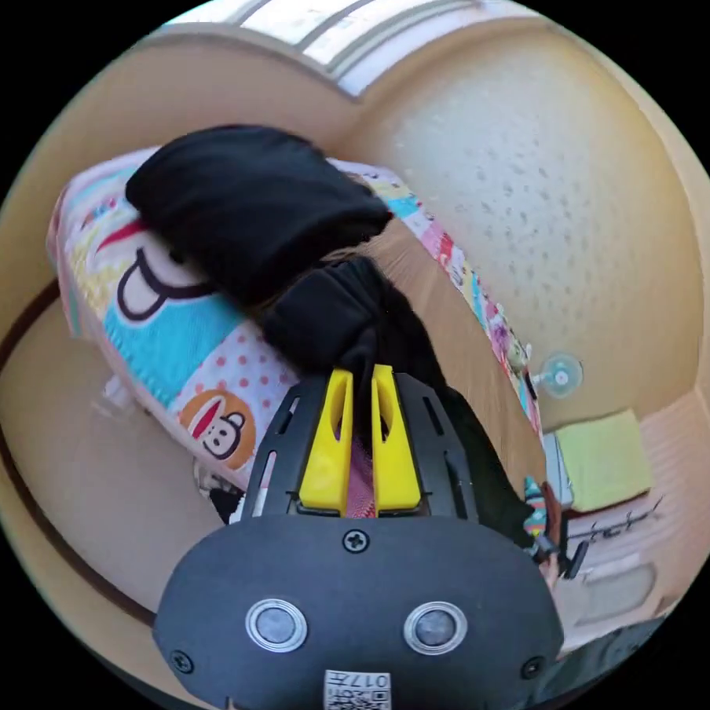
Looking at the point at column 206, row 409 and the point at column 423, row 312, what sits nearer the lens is the point at column 206, row 409.
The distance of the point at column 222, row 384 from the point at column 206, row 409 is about 0.028m.
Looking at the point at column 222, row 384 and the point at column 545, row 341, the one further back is the point at column 545, row 341.
